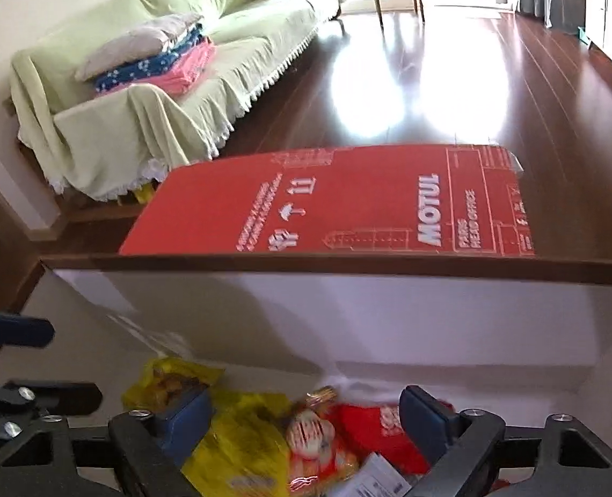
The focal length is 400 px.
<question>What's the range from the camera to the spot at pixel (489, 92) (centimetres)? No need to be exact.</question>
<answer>Approx. 182 centimetres</answer>
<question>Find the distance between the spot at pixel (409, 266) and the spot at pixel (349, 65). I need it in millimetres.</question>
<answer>Approx. 2493 millimetres</answer>
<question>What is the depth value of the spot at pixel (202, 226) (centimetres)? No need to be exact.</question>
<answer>Approx. 39 centimetres</answer>
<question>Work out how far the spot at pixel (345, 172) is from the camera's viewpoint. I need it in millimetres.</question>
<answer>Approx. 395 millimetres</answer>
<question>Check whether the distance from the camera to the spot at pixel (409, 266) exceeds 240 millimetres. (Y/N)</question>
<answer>N</answer>
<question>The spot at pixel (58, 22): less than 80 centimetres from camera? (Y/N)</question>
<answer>N</answer>
